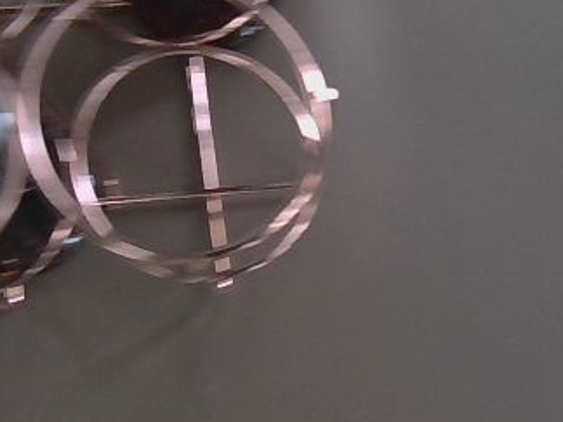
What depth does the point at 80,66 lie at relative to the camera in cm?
34.0

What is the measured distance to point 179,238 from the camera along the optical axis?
1.083 ft

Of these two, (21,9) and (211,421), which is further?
(21,9)

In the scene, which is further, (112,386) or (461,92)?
(461,92)

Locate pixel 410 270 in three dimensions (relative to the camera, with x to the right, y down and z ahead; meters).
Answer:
(0.053, 0.024, 0.332)

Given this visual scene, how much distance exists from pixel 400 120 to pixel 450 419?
12.4 cm

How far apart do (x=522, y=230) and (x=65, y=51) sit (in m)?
0.20

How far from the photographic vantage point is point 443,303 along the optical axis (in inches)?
13.01

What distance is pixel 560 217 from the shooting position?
339 millimetres

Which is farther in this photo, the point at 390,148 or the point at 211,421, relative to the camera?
the point at 390,148

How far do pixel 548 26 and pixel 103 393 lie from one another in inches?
9.55

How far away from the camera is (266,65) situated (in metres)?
0.34

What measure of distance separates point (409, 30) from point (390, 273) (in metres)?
0.10

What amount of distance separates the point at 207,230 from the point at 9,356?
94 millimetres

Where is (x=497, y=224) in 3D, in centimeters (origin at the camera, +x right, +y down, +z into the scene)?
(8.9, 0.6, 33.7)

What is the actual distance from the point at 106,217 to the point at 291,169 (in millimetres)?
79

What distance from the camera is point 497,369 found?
0.33 metres

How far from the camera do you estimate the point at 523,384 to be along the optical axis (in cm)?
32.7

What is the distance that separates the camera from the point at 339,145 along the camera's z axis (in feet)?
1.11

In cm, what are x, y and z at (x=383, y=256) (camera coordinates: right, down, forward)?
(4.2, 1.9, 33.3)

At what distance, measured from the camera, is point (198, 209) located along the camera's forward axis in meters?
0.33
